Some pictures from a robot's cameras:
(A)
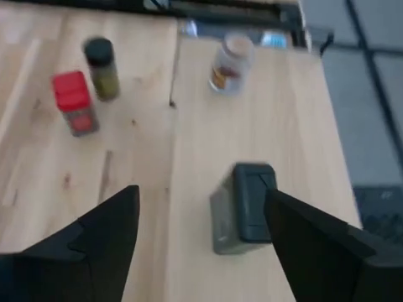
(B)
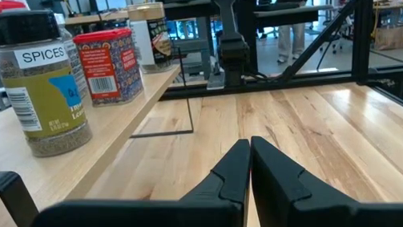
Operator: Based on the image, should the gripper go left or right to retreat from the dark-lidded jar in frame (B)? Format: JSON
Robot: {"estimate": "right"}
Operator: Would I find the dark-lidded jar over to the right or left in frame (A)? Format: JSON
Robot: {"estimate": "left"}
